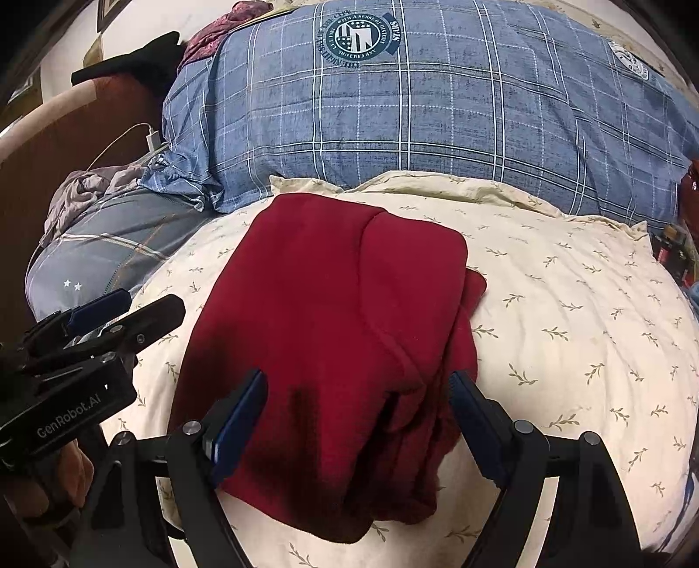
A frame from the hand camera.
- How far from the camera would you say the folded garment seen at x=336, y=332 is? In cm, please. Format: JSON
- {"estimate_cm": 15.4}
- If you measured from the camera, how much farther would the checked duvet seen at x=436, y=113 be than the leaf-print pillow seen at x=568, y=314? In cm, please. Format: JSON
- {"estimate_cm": 15.6}
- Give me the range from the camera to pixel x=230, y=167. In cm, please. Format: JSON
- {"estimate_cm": 48.6}
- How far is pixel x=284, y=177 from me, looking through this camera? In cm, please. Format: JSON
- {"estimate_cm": 46.8}
